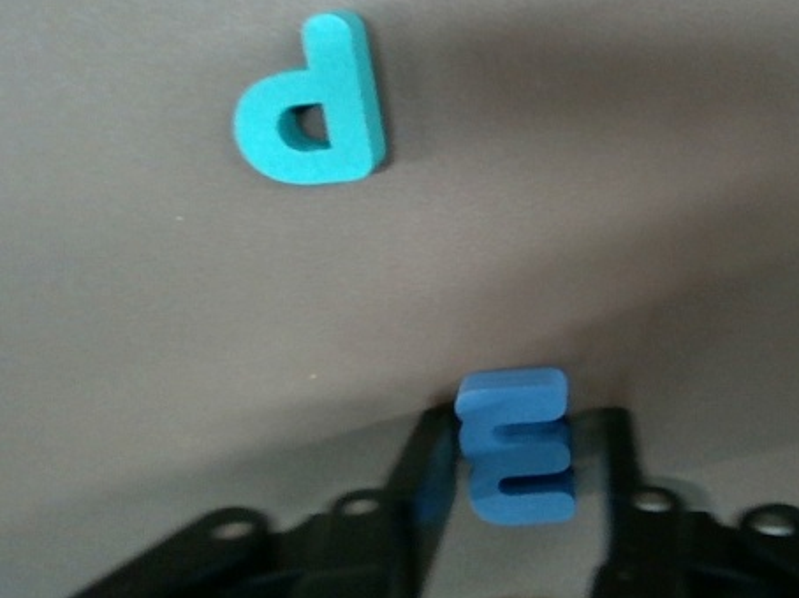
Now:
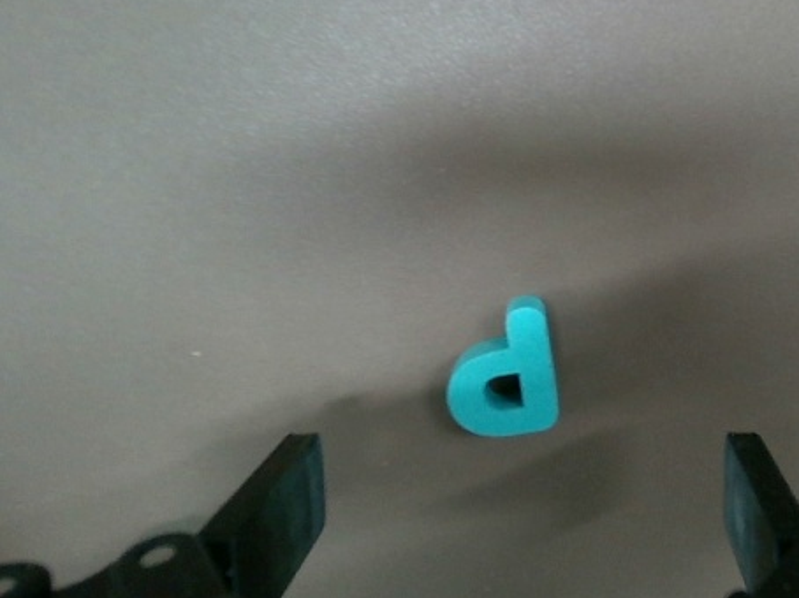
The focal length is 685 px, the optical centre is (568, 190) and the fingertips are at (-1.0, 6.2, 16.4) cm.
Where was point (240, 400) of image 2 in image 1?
out of view
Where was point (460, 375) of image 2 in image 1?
[247, 102]
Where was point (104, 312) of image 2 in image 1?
out of view
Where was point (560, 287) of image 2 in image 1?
[384, 1]
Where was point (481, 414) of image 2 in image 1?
[276, 152]
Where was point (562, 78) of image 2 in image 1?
out of view
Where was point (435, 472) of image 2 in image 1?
[235, 233]
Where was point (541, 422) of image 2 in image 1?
[354, 169]
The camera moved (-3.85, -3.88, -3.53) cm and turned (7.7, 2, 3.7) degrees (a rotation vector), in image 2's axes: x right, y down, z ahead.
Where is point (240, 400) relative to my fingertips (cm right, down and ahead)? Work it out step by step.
Match in image 1: out of view, so can't triangulate
Depth by eye: about 16.3 cm
Right of the camera = (x - centre x) * depth / focal length = (240 - 568) * 16.3 / 685 = -7.8 cm
Down from the camera = (y - centre y) * depth / focal length = (400 - 190) * 16.3 / 685 = 5.0 cm
Offset = (right, down, depth) - fingertips = (-7.8, 5.0, 16.3) - (-1.0, 6.2, 16.4) = (-6.8, -1.2, -0.1) cm
Between the fingers? no
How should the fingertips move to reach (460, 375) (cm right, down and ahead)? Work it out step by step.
Match in image 1: (247, 102)
Lens distortion: small
Corrected for the turn = (247, 102) rotated by (-7.7, -2, -3.7) degrees = (217, 216)
Parallax in x = 217 - 460 = -243 px
Pixels from centre = 217 - 568 = -351 px
Depth = (focal length * move right - pixels from centre * move ahead) / parallax = (685 * (-3.85) - (-351) * (-3.53)) / (-243) = (-2637.25 - 1239.03) / (-243) = -3876.28 / (-243) = 16.0 cm
Right of the camera = (x - centre x) * depth / focal length = (460 - 568) * 16.0 / 685 = -2.5 cm
Down from the camera = (y - centre y) * depth / focal length = (375 - 190) * 16.0 / 685 = 4.3 cm
Offset = (right, down, depth) - fingertips = (-2.5, 4.3, 16.0) - (-1.0, 6.2, 16.4) = (-1.5, -1.9, -0.4) cm
Between the fingers? no
